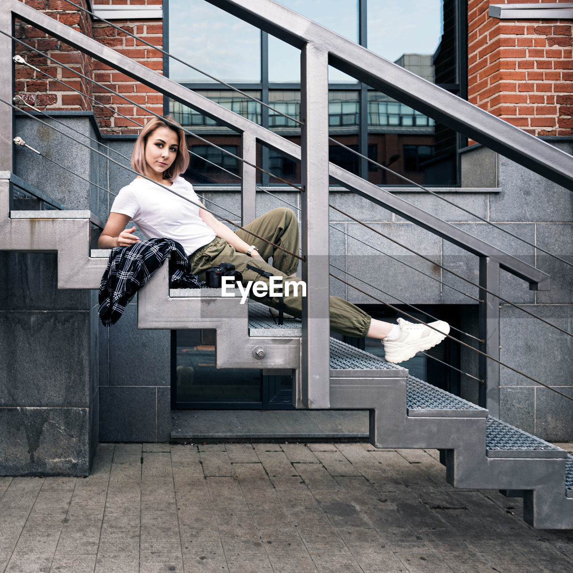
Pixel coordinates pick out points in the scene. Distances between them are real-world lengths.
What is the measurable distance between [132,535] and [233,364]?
55.6 inches

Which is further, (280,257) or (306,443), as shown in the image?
(306,443)

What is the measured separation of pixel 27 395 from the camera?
13.0ft

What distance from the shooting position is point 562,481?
228 centimetres

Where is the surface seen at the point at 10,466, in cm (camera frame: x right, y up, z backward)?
(-190, -124, -397)

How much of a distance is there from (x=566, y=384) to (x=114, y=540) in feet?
12.4

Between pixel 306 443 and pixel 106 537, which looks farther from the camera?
pixel 306 443

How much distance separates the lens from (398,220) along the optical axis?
15.9 feet

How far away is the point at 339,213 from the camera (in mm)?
4828

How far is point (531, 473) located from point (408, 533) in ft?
3.61

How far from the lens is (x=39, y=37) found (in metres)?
4.12

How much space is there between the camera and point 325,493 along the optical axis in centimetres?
369

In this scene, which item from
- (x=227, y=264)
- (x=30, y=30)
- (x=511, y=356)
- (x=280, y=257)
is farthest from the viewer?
(x=511, y=356)

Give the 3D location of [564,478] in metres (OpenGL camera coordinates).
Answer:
(1.10, -0.76, -2.28)

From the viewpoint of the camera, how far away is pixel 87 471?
3.95 meters

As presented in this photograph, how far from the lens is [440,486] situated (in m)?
3.86

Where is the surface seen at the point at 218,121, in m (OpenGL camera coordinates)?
(-0.41, 0.99, -3.48)

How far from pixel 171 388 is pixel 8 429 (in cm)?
147

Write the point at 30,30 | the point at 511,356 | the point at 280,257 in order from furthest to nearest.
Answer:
the point at 511,356, the point at 30,30, the point at 280,257

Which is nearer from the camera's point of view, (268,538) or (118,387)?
(268,538)

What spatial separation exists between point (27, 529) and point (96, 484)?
75cm

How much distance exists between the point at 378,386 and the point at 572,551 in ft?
5.47

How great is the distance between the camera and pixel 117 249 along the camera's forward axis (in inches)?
89.8
